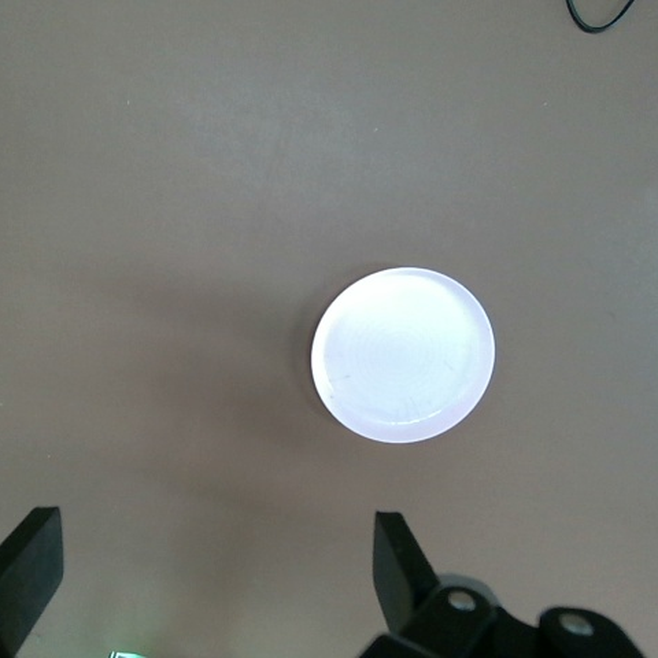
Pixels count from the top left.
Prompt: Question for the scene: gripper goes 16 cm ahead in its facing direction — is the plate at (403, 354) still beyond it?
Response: Yes

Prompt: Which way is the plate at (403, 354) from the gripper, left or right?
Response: Going by the photo, right.

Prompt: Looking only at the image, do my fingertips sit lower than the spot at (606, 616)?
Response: No.

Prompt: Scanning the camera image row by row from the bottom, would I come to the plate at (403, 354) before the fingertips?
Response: No.

